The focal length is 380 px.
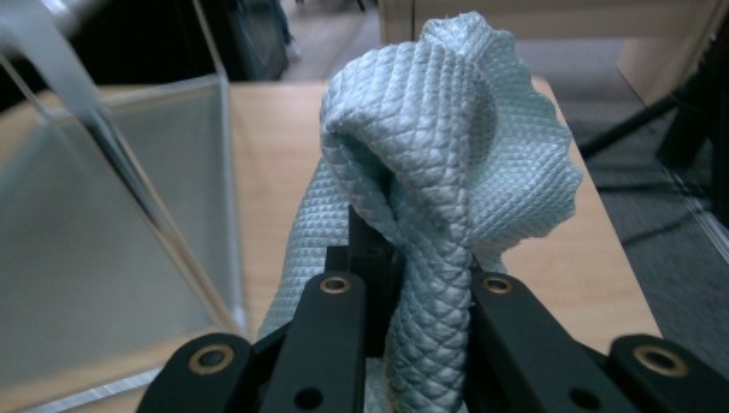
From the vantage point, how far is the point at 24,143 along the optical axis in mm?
498

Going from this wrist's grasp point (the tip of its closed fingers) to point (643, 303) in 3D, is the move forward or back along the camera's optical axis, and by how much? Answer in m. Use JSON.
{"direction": "forward", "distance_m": 0.126}

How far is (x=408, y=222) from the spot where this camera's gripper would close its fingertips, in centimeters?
3.4

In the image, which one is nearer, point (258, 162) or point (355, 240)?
point (355, 240)

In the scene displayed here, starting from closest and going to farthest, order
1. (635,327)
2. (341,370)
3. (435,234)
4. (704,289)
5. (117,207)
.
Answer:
(341,370), (435,234), (635,327), (117,207), (704,289)

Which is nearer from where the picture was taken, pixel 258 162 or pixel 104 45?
pixel 258 162

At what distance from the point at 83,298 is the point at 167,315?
7.9cm

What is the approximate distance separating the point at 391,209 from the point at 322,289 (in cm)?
2.3

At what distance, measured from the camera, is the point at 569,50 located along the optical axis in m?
2.198

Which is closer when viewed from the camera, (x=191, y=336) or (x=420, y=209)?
(x=420, y=209)

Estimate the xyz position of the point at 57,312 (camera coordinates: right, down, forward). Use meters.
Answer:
(-0.231, 0.080, 0.280)

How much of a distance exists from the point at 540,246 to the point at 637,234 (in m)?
1.097

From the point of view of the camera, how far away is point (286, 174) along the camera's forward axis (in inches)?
15.12

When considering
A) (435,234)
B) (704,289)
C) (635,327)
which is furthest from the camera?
(704,289)

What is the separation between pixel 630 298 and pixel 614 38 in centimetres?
156.4

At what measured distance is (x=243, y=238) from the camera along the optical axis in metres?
0.319

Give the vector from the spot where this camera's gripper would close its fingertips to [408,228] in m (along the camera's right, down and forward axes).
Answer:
(0.000, -0.002, -0.034)

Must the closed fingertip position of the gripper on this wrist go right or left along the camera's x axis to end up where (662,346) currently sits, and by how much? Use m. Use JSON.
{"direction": "right", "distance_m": 0.037}

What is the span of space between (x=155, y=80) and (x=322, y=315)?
65.81 inches

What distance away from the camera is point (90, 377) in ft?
0.778

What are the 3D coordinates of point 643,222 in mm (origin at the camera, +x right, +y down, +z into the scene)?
(879, 52, 1163)

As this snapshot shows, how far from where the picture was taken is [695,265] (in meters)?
1.032

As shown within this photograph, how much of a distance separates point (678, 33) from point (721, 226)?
2.431ft

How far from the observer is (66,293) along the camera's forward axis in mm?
293

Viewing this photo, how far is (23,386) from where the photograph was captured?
23.8 centimetres

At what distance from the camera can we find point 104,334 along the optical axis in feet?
0.854

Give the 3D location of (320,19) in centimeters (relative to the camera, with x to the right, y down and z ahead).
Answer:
(-35.8, -155.1, 310.0)
